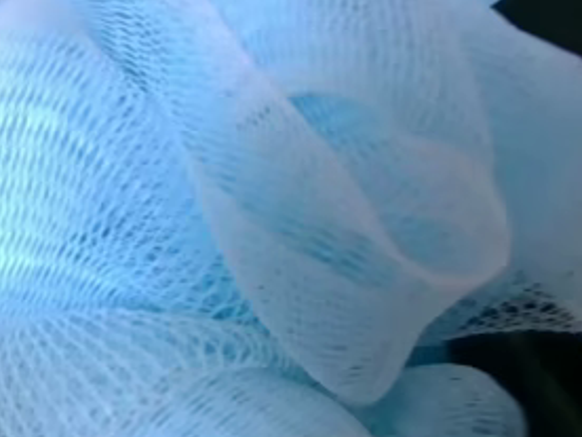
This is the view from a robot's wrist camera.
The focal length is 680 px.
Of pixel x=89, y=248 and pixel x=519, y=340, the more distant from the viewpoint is pixel x=519, y=340.
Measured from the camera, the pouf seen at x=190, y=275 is 7.5 centimeters away.
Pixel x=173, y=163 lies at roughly 7.5 centimeters from the camera.
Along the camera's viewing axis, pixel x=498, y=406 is 8.3 centimeters out.
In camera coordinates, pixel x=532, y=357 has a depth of 9.0 centimeters.
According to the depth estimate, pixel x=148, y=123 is 7.5 centimeters from the camera.
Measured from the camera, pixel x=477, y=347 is 9.1 centimeters away.
